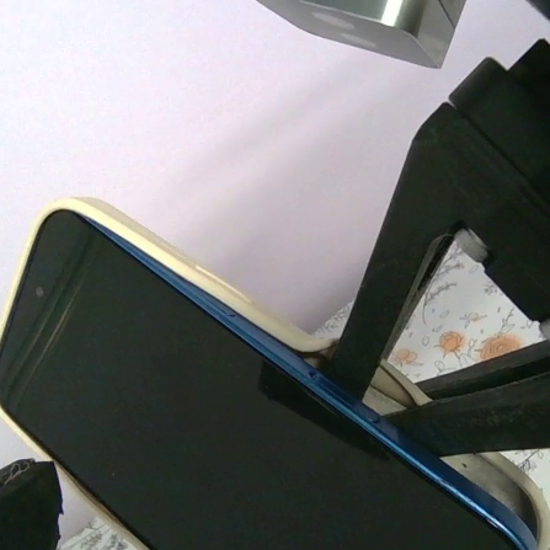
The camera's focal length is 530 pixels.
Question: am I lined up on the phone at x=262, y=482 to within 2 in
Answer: Yes.

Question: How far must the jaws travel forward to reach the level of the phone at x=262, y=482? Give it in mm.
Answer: 23 mm.

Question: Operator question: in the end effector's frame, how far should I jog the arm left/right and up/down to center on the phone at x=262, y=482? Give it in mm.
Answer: Left 10 mm, down 22 mm.

